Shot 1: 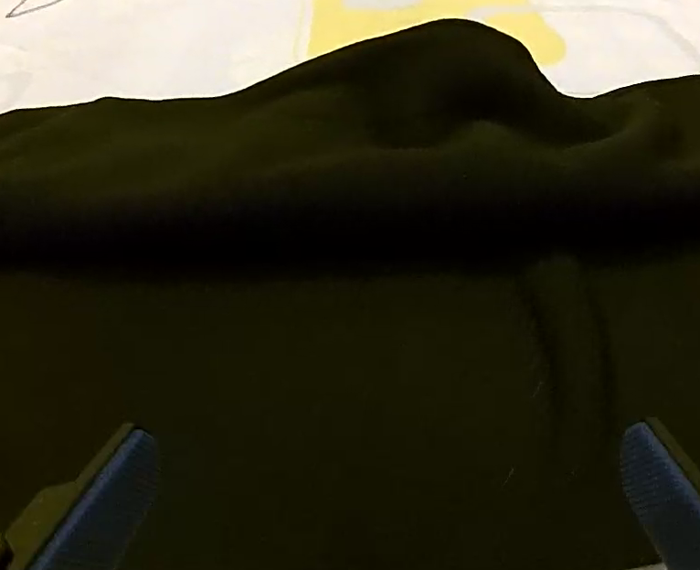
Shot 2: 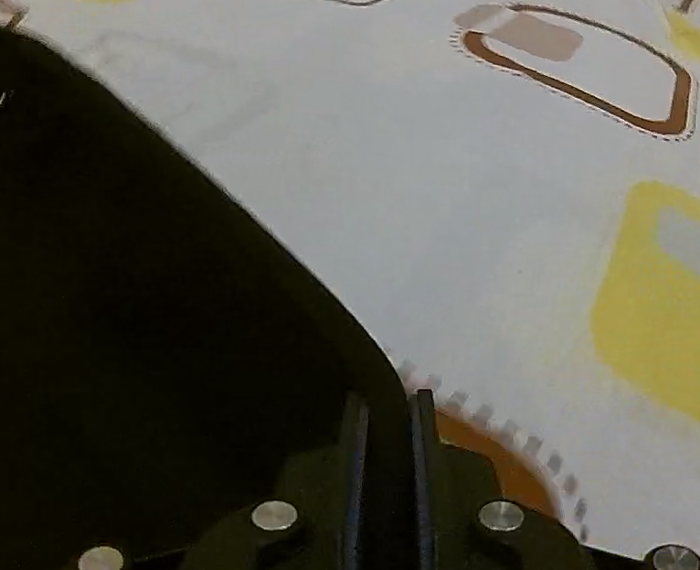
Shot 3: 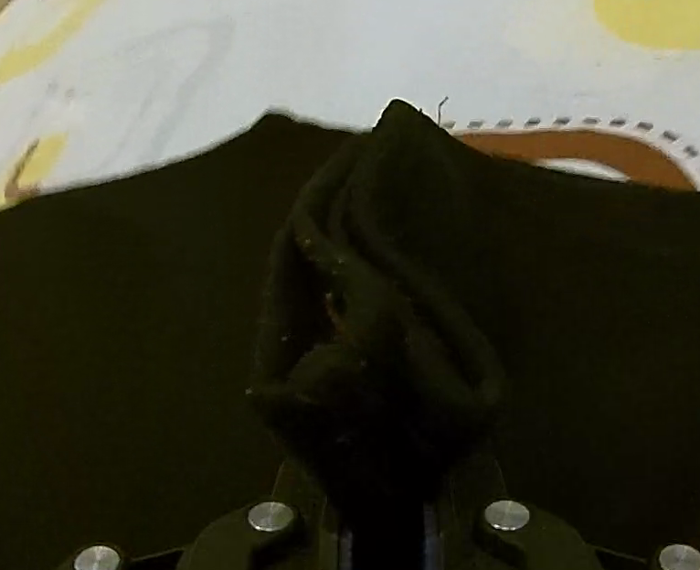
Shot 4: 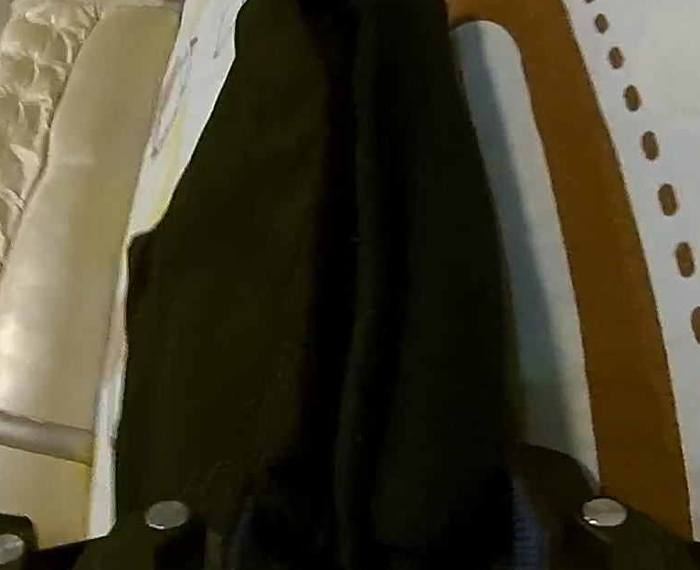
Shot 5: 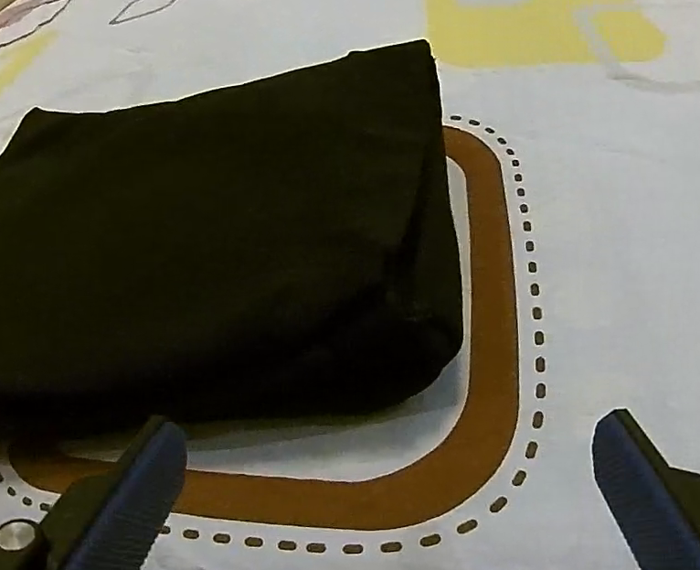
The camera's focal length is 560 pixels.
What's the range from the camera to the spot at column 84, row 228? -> 253 mm
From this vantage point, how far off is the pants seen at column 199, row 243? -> 225 mm
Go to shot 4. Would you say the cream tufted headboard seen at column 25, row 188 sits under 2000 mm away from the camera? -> yes
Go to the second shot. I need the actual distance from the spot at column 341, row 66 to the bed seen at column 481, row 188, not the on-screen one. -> 184 mm
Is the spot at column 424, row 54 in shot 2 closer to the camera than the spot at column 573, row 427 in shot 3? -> no
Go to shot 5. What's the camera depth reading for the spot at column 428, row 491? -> 181 mm
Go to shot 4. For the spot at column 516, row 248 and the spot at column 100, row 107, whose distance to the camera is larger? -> the spot at column 100, row 107
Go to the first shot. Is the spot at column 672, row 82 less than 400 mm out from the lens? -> yes
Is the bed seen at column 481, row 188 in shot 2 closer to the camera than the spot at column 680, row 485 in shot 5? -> no
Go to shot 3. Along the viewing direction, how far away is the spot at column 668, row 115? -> 212 mm
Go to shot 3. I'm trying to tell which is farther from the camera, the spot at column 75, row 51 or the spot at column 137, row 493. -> the spot at column 75, row 51
